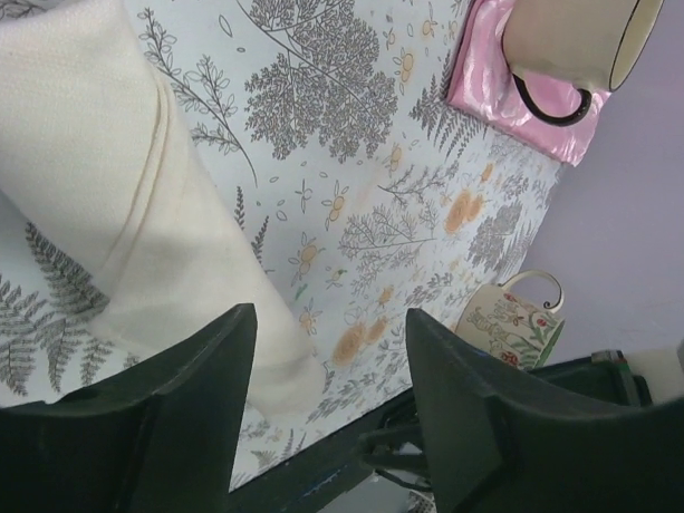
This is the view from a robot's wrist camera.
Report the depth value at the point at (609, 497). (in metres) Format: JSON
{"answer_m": 0.046}
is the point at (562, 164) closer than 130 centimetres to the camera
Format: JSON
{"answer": true}
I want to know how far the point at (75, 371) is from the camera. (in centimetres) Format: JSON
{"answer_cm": 18.2}
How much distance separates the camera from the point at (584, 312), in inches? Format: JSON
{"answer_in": 28.9}
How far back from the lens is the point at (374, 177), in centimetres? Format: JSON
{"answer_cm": 29.5}
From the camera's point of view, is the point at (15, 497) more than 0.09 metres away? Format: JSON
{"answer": false}
